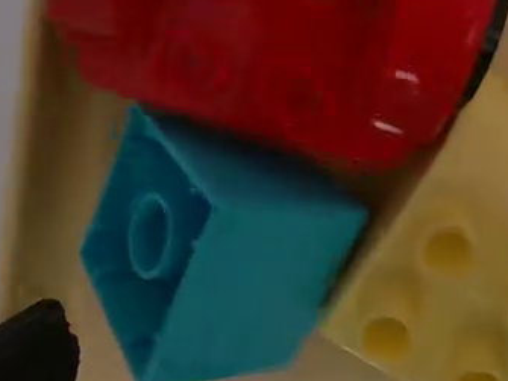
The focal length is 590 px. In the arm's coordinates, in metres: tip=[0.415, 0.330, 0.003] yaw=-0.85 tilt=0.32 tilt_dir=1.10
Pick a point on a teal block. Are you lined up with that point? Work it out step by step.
Teal block: at (228, 254)
Where the gripper would land: (328, 329)
Gap right in the image ≈ -0.013 m
Gap up in the image ≈ 0.017 m
Image right, in the arm's axes = (cos(yaw), sin(yaw)) = (cos(-0.85), sin(-0.85)) = (0.660, -0.751)
Image up, in the arm's axes = (-sin(yaw), cos(yaw)) = (0.751, 0.660)
Move = gap right × image right + gap up × image up = -0.013 × (0.660, -0.751) + 0.017 × (0.751, 0.660) = (0.004, 0.021) m
New position = tip + move = (0.415, 0.330) + (0.004, 0.021) = (0.419, 0.351) m
Length of the move = √(0.004² + 0.021²) = 0.021 m
Lined up (within 0.02 m)? 0.021 ≥ 0.02, so no
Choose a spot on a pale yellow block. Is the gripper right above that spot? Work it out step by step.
Pale yellow block: at (495, 254)
Where the gripper would land: (328, 329)
Gap right in the image ≈ 0.026 m
Gap up in the image ≈ 0.014 m
Image right, in the arm's axes = (cos(yaw), sin(yaw)) = (cos(-0.85), sin(-0.85)) = (0.660, -0.751)
Image up, in the arm's axes = (-sin(yaw), cos(yaw)) = (0.751, 0.660)
Move = gap right × image right + gap up × image up = 0.026 × (0.660, -0.751) + 0.014 × (0.751, 0.660) = (0.028, -0.010) m
New position = tip + move = (0.415, 0.330) + (0.028, -0.010) = (0.443, 0.320) m
Length of the move = √(0.028² + (-0.010)²) = 0.030 m
Lined up (within 0.02 m)? 0.030 ≥ 0.02, so no
